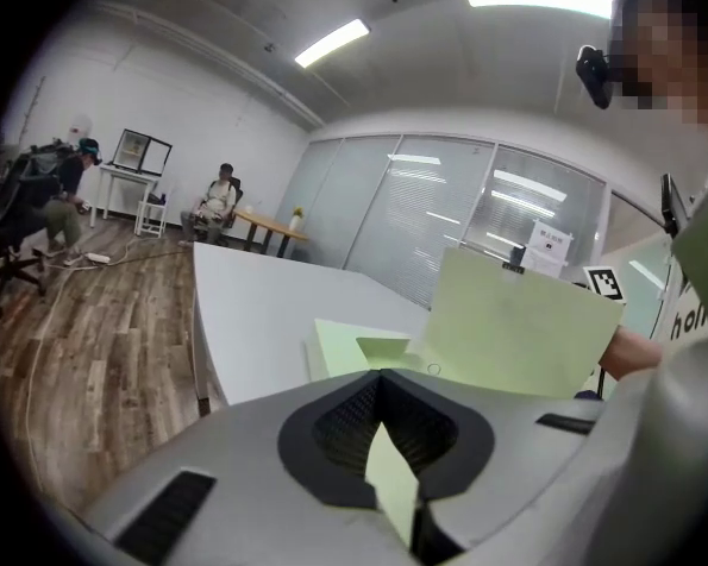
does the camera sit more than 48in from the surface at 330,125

Yes.

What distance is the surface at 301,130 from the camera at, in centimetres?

265.2cm, roughly.

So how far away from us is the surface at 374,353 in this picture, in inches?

13.3in, roughly.

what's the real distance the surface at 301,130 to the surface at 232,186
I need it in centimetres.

My estimate is 171.7cm.

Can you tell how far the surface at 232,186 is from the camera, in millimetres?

Maybe 2049mm.

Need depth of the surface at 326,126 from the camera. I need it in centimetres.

The surface at 326,126 sits about 256.9cm away.

